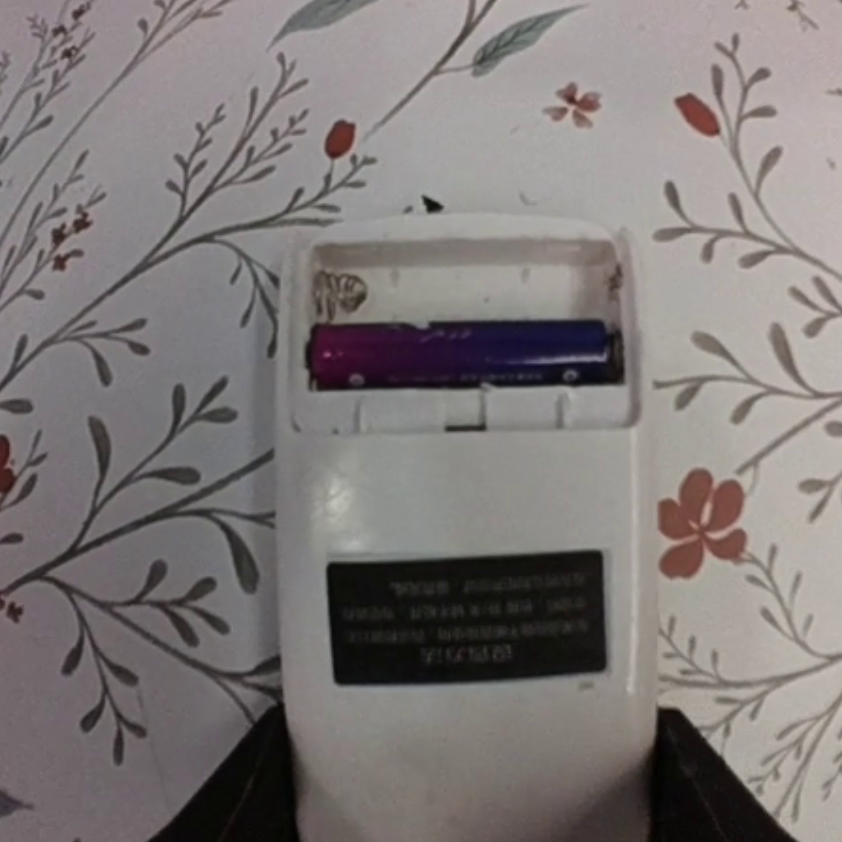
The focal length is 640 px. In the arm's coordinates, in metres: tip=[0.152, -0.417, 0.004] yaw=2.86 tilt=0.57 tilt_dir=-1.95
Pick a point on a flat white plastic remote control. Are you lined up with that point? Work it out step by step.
Flat white plastic remote control: at (468, 520)
Spot straight below the gripper: (474, 741)
Offset right in the image ≈ -0.001 m
Offset up in the image ≈ 0.037 m
Image right, in the arm's axes = (cos(yaw), sin(yaw)) = (cos(2.86), sin(2.86)) = (-0.961, 0.278)
Image up, in the arm's axes = (-sin(yaw), cos(yaw)) = (-0.278, -0.961)
Move = offset right · image right + offset up · image up = -0.001 · (-0.961, 0.278) + 0.037 · (-0.278, -0.961) = (-0.009, -0.036) m
New position = tip + move = (0.152, -0.417) + (-0.009, -0.036) = (0.143, -0.453) m
Distance to move = √((-0.009)² + (-0.036)²) = 0.037 m
Lined up (within 0.02 m)? 0.037 ≥ 0.02, so no
